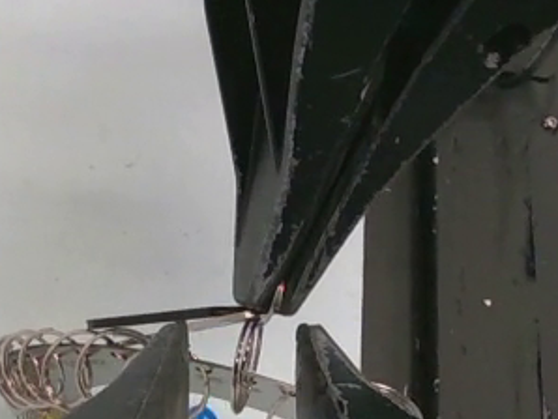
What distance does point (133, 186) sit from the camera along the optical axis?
402mm

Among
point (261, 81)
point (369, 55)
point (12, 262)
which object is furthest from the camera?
point (12, 262)

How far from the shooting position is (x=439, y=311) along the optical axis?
1.332 feet

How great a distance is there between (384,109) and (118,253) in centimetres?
27.2

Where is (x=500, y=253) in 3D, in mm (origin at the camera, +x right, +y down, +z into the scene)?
(128, 26, 427)

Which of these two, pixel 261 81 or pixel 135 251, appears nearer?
pixel 261 81

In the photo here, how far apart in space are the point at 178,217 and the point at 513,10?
29.7 cm

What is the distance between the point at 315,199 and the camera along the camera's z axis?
0.149 metres

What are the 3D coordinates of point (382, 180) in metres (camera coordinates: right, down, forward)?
(0.021, -0.006, 0.148)

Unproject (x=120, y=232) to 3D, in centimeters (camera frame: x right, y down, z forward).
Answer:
(-8.5, 1.3, 39.0)

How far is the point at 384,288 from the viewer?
412mm

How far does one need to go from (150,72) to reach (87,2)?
6.0 cm

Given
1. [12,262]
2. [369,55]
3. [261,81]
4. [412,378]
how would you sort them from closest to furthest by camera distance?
[369,55] < [261,81] < [12,262] < [412,378]

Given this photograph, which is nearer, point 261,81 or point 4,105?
point 261,81

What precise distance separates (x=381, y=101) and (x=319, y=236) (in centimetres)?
3.4

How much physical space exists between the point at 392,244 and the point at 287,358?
9.3cm

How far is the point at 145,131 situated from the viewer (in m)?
0.416

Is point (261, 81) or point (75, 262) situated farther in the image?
point (75, 262)

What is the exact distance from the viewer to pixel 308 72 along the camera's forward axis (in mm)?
129

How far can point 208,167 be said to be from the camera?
417 millimetres

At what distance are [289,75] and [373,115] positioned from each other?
0.023 meters

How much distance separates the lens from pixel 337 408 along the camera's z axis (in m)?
0.098

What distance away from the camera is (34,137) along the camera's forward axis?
40.1cm
